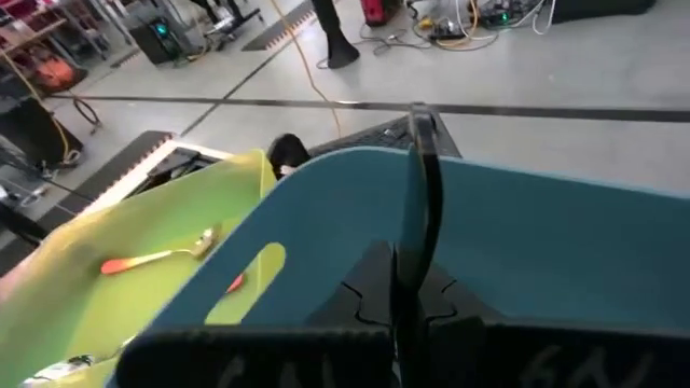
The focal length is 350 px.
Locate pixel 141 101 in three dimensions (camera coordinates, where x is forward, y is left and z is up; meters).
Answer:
(3.578, 2.128, 0.976)

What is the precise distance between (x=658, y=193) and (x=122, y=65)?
6.188 m

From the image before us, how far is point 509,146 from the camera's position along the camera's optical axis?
4.801 feet

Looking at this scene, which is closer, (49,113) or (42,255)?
(42,255)

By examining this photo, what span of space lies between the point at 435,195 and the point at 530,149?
153.6cm

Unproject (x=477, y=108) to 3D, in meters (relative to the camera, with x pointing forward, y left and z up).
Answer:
(1.732, -0.635, 0.438)

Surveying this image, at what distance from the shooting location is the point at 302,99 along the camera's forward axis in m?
2.422

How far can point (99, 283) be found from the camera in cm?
37.5

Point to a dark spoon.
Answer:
[419, 205]

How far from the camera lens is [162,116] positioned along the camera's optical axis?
307.4 centimetres

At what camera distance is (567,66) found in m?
1.714

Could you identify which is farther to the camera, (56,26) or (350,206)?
(56,26)

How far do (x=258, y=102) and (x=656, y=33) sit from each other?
2345mm

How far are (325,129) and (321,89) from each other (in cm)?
54.3

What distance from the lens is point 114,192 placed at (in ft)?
1.733

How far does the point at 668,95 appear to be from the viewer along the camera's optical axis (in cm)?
135.9

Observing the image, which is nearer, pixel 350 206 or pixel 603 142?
pixel 350 206

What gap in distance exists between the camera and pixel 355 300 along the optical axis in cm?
6.7
